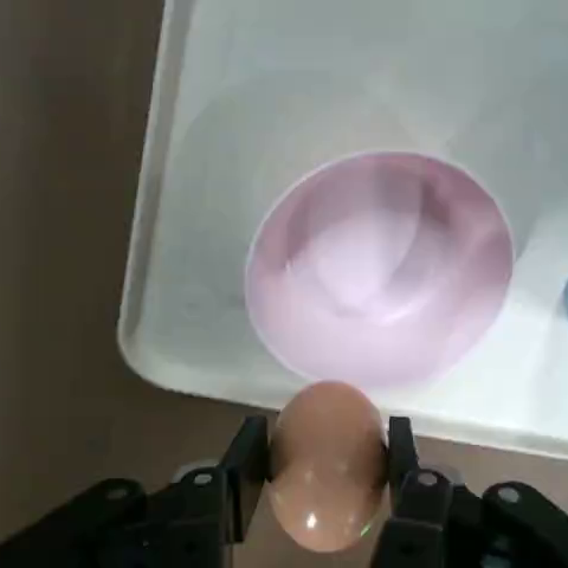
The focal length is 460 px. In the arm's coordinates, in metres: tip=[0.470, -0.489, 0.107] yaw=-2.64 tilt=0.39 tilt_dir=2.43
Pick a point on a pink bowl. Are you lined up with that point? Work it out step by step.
Pink bowl: pixel (380, 266)
Going straight down, the gripper lands at: (329, 439)
Error right in the image: about 0.036 m
Error up in the image: about 0.013 m
Image right, in the arm's axes = (cos(yaw), sin(yaw)) = (cos(-2.64), sin(-2.64)) = (-0.877, -0.481)
Image up, in the arm's axes = (-sin(yaw), cos(yaw)) = (0.481, -0.877)
Move = error right * image right + error up * image up = 0.036 * (-0.877, -0.481) + 0.013 * (0.481, -0.877) = (-0.025, -0.029) m
Target = tip + move = (0.470, -0.489) + (-0.025, -0.029) = (0.445, -0.518) m
Length of the move = sqrt((-0.025)^2 + (-0.029)^2) = 0.038 m
Lined up (within 0.02 m)? 0.038 >= 0.02, so no
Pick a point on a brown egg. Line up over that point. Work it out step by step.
Brown egg: pixel (324, 458)
Going straight down, the gripper lands at: (329, 439)
Error right in the image: about -0.002 m
Error up in the image: about 0.008 m, ignoring height (the point only appears below the landing spot because of the viewpoint)
Image right, in the arm's axes = (cos(yaw), sin(yaw)) = (cos(-2.64), sin(-2.64)) = (-0.877, -0.481)
Image up, in the arm's axes = (-sin(yaw), cos(yaw)) = (0.481, -0.877)
Move = error right * image right + error up * image up = -0.002 * (-0.877, -0.481) + 0.008 * (0.481, -0.877) = (0.006, -0.006) m
Target = tip + move = (0.470, -0.489) + (0.006, -0.006) = (0.476, -0.495) m
Length of the move = sqrt(0.006^2 + (-0.006)^2) = 0.008 m
Lined up before moving (within 0.02 m)? 0.008 < 0.02, so yes
